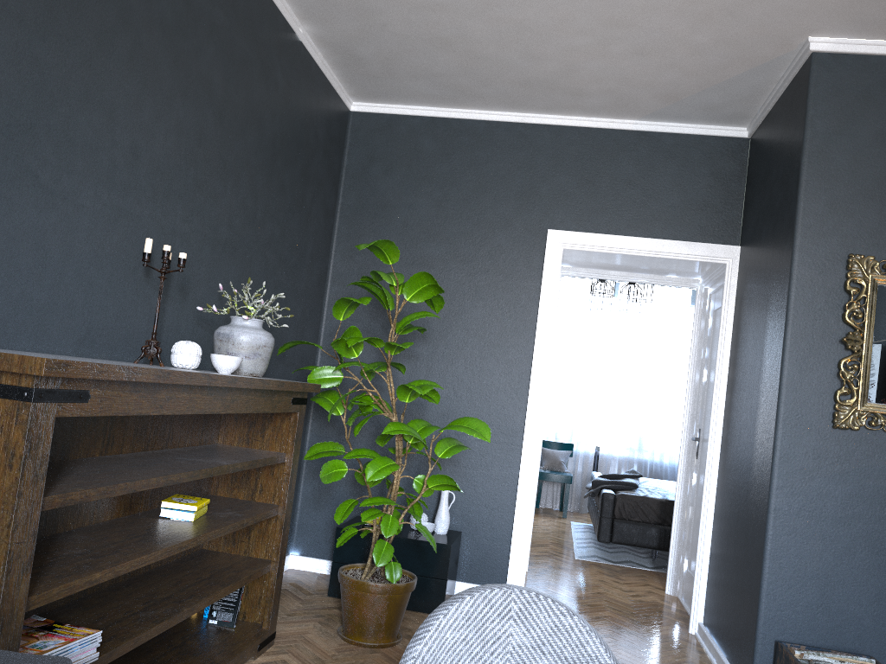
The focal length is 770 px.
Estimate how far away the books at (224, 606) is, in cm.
335.3
